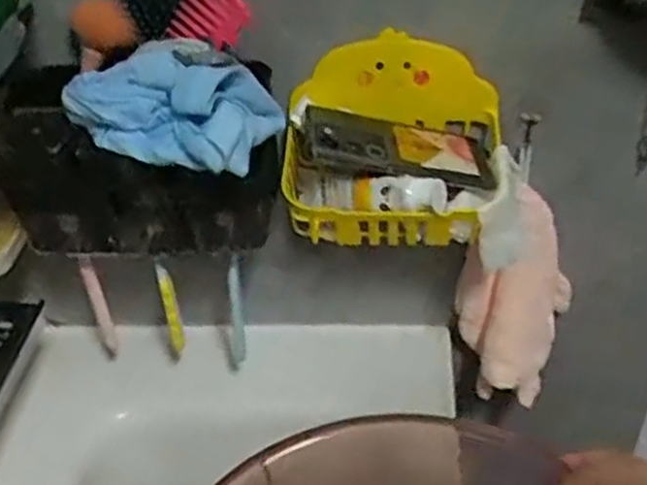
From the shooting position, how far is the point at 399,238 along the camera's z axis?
68.3 centimetres

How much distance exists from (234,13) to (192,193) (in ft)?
0.523

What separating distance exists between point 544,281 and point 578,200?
0.094m

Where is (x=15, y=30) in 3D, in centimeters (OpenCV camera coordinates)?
(-22.3, -15.3, 56.5)

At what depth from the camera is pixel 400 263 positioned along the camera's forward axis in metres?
0.796

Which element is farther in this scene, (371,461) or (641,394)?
(641,394)

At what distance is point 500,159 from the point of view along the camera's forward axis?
2.240 feet

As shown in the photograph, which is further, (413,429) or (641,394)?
(641,394)

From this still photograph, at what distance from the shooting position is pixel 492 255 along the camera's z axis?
26.18 inches

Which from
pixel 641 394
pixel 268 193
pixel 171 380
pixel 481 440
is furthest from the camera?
pixel 641 394

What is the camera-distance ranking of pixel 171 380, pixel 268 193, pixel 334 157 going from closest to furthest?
pixel 334 157 < pixel 268 193 < pixel 171 380

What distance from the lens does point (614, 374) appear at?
965 millimetres

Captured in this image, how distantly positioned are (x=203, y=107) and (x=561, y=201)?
0.420m

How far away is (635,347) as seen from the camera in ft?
3.139

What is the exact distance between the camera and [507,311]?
78.1 centimetres

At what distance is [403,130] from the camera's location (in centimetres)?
66.8

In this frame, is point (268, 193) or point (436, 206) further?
point (268, 193)

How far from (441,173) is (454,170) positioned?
0.026 m

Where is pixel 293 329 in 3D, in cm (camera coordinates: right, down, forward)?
(-3.4, 9.9, 88.5)

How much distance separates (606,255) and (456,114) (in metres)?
0.276

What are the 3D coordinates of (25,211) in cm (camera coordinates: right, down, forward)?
(-25.5, -2.6, 67.1)

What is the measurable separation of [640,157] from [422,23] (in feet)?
0.825

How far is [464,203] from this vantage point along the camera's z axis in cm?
64.9
